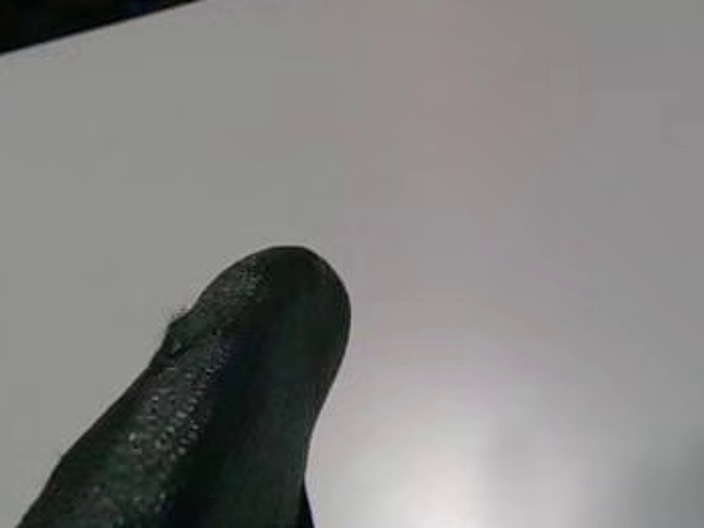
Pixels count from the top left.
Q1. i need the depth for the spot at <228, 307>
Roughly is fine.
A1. 3 in.

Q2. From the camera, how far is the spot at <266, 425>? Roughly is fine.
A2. 3 in.

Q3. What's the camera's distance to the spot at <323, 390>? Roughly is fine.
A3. 4 in.

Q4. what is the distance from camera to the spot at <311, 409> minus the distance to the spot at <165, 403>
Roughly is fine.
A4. 1 in.

